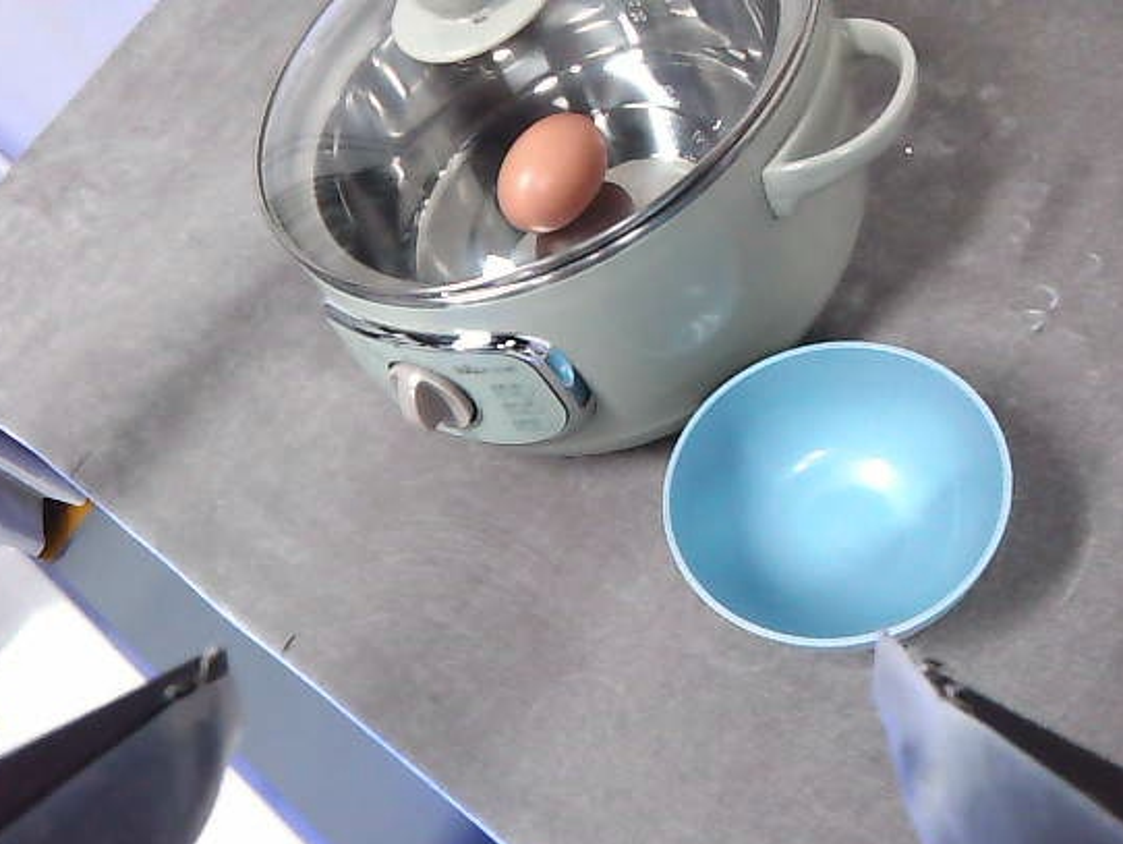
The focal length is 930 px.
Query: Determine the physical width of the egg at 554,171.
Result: ~5.8 centimetres
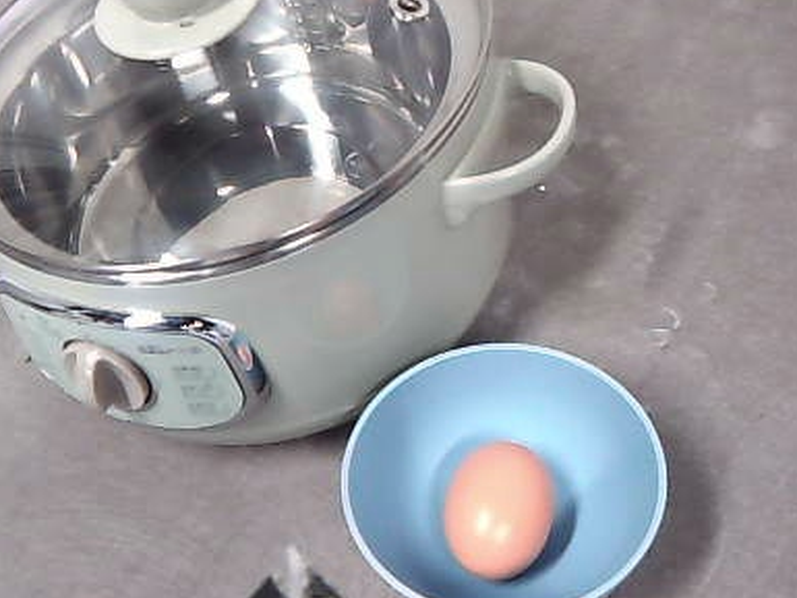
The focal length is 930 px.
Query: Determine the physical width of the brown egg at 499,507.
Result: ~4.3 centimetres
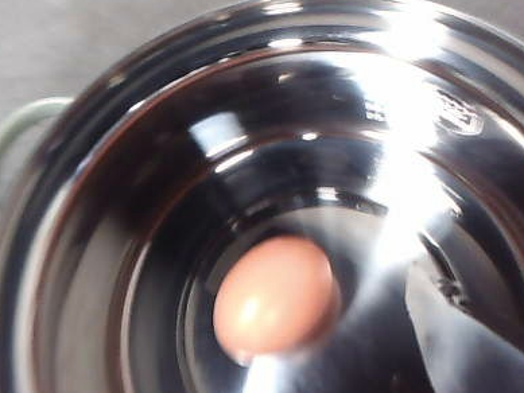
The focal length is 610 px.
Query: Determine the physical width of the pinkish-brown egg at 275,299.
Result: ~5.6 centimetres
